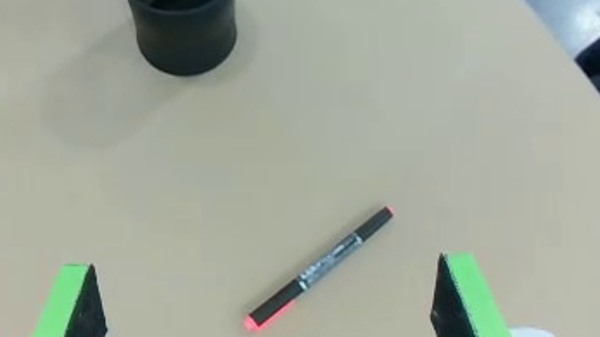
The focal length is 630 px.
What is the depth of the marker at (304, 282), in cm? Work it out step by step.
Physical size ≈ 13.3 cm
Edges: (247, 329), (392, 213)
Size in the image = √((392 - 247)² + (329 - 213)²) = 186 px
Distance = focal length · physical size / size in the image = 630 · 13.3 / 186 = 45.0 cm
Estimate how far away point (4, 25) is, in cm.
50.6
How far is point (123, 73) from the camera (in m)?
0.492
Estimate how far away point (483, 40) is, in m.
0.515
